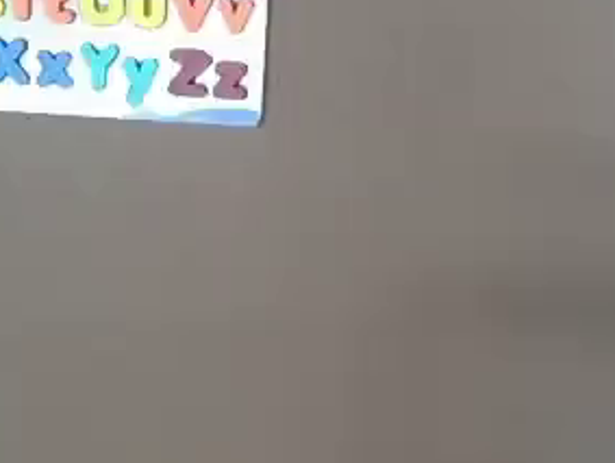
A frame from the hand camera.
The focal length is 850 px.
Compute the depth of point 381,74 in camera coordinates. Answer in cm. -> 59.3
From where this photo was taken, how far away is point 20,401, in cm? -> 65.0
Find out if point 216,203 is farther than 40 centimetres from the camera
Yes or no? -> yes
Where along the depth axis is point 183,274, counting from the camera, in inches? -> 24.7
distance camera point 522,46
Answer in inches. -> 23.0
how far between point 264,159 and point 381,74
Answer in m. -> 0.103
